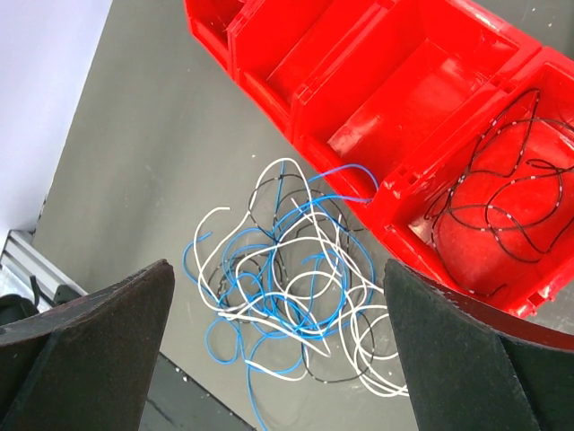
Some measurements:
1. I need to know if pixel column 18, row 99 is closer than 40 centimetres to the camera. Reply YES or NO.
NO
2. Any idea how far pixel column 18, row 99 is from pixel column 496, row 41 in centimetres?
As the crow flies, pixel column 18, row 99 to pixel column 496, row 41 is 72.8 centimetres.
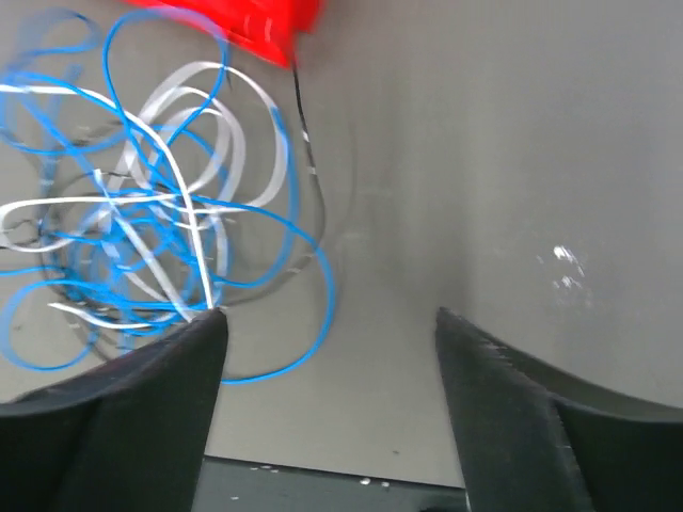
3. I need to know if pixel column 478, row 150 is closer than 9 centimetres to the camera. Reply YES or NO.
NO
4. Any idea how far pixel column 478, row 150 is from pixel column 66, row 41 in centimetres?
As the crow flies, pixel column 478, row 150 to pixel column 66, row 41 is 24.7 centimetres.
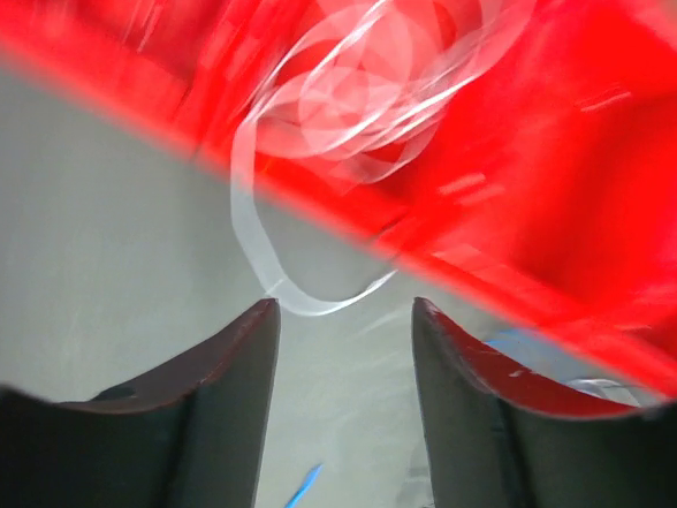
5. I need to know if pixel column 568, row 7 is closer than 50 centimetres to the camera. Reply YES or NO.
YES
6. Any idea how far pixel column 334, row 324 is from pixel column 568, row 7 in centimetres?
As the crow flies, pixel column 334, row 324 to pixel column 568, row 7 is 22.4 centimetres.
